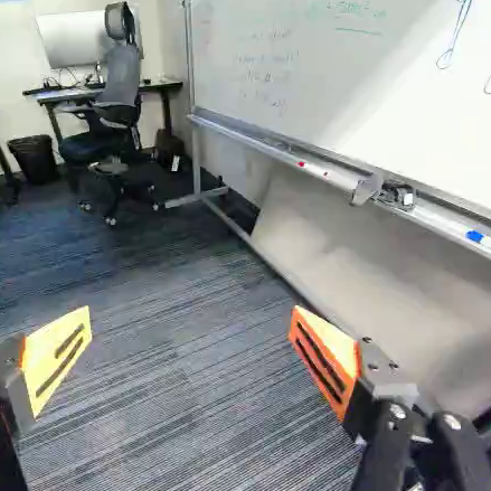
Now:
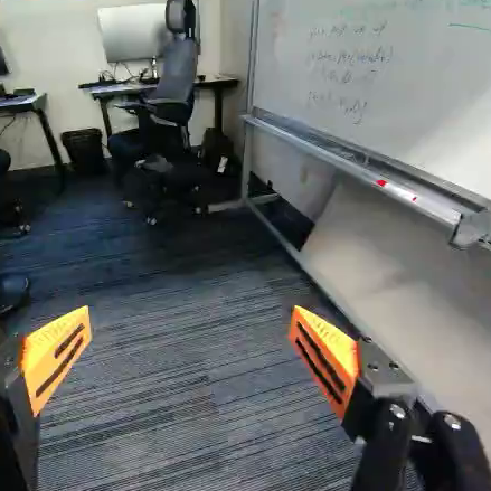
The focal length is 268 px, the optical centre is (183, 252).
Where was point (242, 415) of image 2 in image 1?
[209, 381]
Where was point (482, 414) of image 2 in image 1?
[406, 349]
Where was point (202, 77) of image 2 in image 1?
[148, 81]
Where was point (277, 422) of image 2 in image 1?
[241, 381]
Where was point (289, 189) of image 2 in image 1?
[237, 181]
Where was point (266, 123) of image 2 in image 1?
[208, 121]
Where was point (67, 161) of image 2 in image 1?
[17, 169]
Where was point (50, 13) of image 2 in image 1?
out of view
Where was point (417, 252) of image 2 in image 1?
[338, 220]
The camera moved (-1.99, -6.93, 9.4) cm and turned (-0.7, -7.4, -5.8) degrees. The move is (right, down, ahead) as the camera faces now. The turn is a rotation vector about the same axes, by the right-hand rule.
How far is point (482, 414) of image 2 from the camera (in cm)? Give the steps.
In image 1: (406, 349)
Lens distortion: too large to triangulate
Depth ~ 74.0 cm
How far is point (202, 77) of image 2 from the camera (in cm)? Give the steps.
In image 1: (148, 81)
Lens distortion: small
Corrected for the turn = (148, 81) rotated by (0.7, 7.4, 5.8) degrees = (200, 76)
Disparity in x = 200 - 202 = -2 px, too small to triangulate
Depth ~ 244.2 cm
